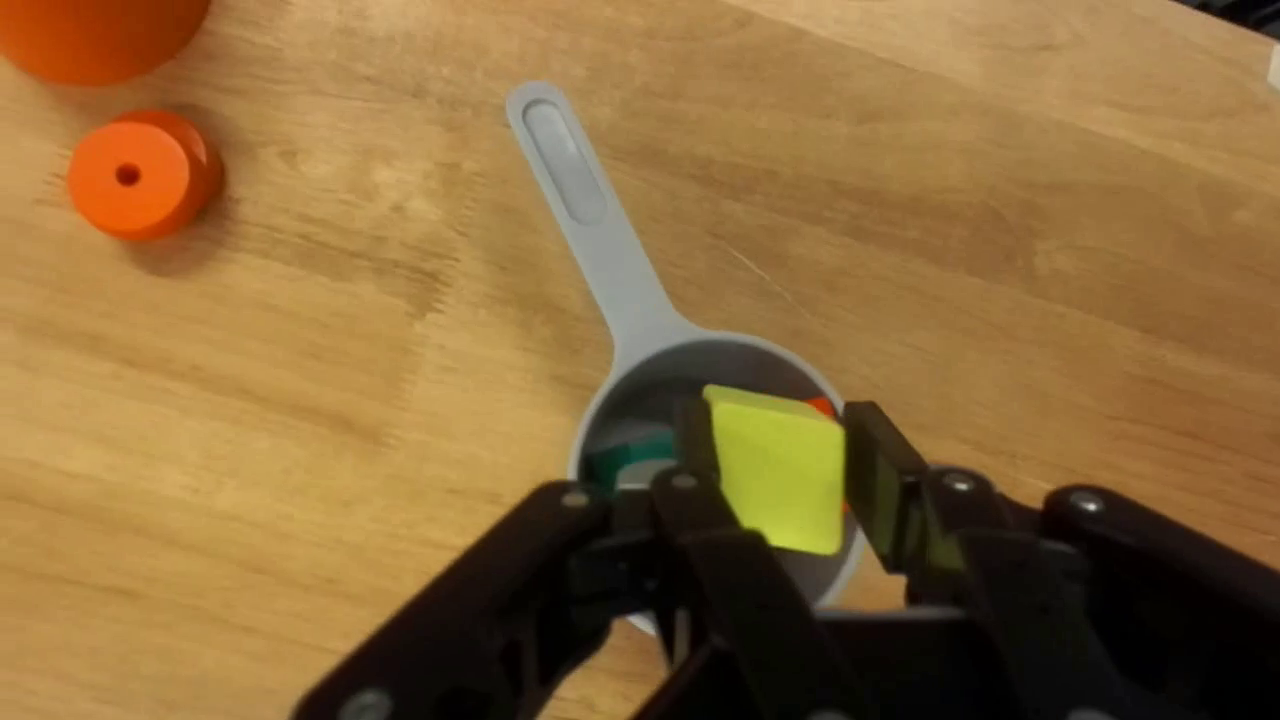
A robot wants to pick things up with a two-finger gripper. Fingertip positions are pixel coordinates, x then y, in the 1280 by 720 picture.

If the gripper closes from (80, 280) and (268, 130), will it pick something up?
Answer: Yes

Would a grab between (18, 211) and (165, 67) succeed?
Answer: No

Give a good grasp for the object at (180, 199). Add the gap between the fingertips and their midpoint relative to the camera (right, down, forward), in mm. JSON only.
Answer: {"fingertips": [[90, 263], [231, 116]], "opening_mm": 65, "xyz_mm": [-158, -58, 242]}

